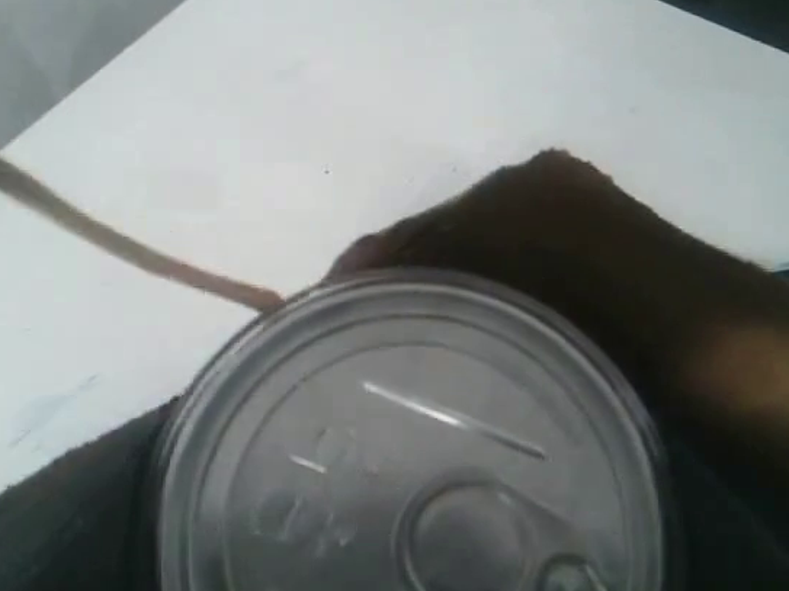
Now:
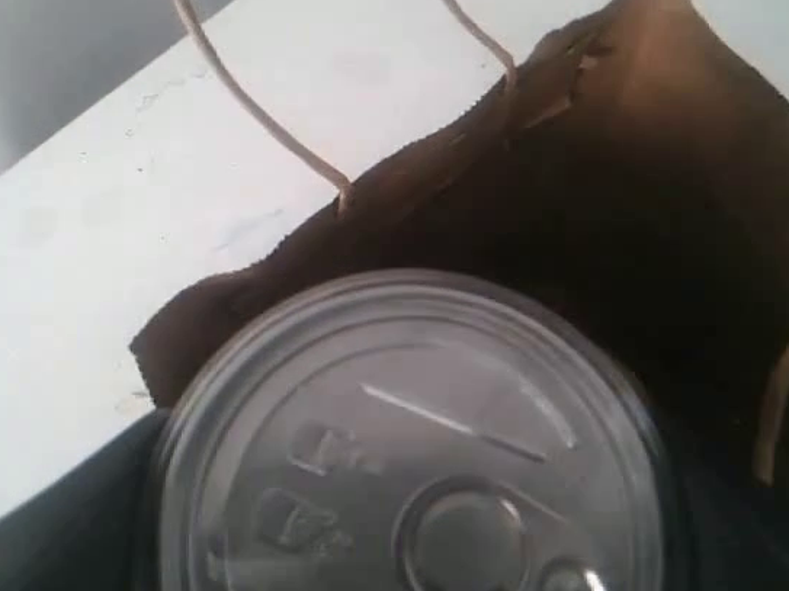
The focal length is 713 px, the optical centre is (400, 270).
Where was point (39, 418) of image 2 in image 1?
out of view
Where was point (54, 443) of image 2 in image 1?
out of view
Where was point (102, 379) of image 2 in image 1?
out of view
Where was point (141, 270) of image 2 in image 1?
out of view
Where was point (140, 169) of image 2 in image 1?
out of view
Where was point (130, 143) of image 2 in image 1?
out of view
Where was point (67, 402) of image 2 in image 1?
out of view
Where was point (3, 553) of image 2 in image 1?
on the gripper
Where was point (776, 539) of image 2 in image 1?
on the gripper
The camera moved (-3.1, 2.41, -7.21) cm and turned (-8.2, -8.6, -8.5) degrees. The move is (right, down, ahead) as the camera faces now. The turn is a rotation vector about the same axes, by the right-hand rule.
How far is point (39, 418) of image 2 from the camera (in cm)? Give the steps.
Match in image 1: out of view, so can't triangulate
Depth by eye ≈ 46.7 cm
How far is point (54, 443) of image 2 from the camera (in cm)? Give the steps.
Match in image 1: out of view, so can't triangulate
Depth by eye ≈ 46.0 cm
